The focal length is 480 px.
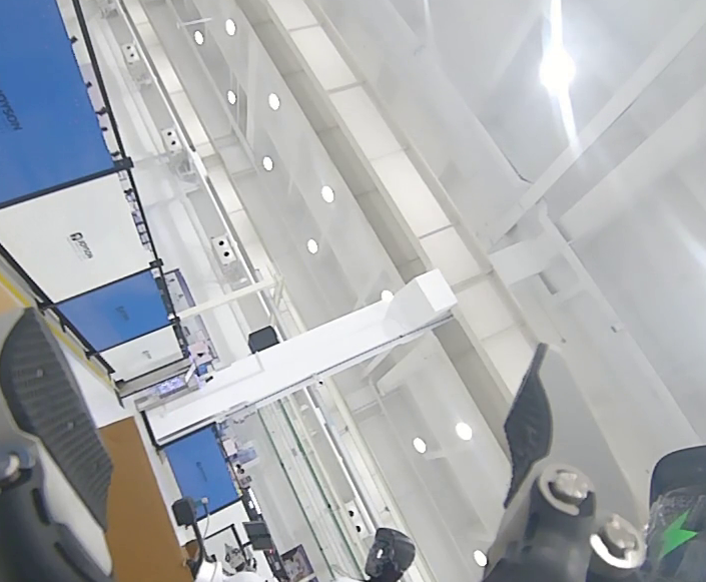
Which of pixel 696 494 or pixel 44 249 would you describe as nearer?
pixel 696 494

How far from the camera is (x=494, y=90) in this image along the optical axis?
5.598 meters

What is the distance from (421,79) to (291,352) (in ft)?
12.575

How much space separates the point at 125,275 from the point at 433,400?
4952 mm

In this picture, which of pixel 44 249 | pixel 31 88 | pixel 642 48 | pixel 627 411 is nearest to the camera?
pixel 31 88

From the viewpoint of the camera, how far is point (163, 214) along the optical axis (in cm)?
767.8

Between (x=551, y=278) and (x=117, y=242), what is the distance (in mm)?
4669

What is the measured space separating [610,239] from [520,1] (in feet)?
8.304

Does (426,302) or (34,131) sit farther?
(426,302)

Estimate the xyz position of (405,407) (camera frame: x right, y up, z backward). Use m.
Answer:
(0.871, -1.932, -8.015)

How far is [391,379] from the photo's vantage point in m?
8.045

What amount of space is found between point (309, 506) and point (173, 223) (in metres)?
5.290

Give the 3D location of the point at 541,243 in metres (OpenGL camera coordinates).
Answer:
(2.134, 0.528, -5.796)

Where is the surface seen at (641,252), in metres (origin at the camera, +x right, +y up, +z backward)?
(2.793, 0.362, -4.987)

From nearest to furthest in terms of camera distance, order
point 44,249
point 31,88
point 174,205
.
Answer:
point 31,88 < point 44,249 < point 174,205

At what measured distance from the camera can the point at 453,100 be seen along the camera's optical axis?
5929 mm

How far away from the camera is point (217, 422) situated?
21.310 ft

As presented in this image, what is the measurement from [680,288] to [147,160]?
7229mm

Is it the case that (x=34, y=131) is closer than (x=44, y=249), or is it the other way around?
(x=34, y=131)

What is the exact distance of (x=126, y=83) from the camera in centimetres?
784.1

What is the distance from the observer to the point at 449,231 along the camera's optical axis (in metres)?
6.487

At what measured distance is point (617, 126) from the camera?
15.818 ft

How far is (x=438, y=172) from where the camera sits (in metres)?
6.506
